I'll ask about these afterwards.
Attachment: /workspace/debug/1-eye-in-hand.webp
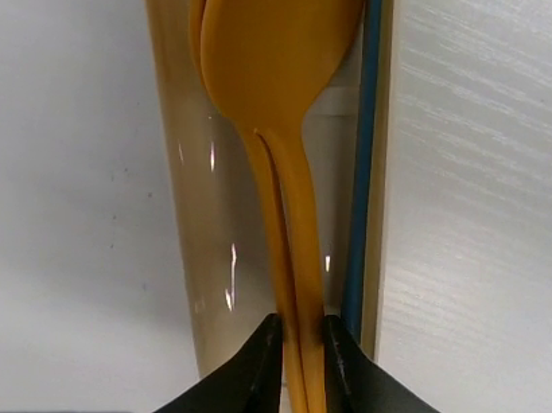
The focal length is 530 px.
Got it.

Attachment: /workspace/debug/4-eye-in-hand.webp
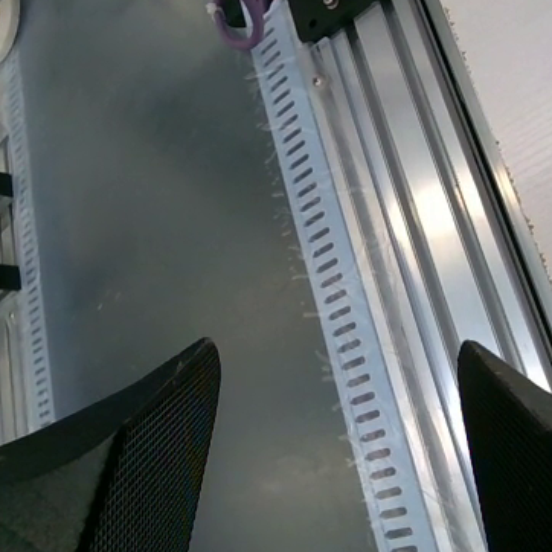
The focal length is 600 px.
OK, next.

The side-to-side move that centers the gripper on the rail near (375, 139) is 2 cm to the right.
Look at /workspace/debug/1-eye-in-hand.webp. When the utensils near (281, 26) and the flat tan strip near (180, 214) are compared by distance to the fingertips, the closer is the flat tan strip.
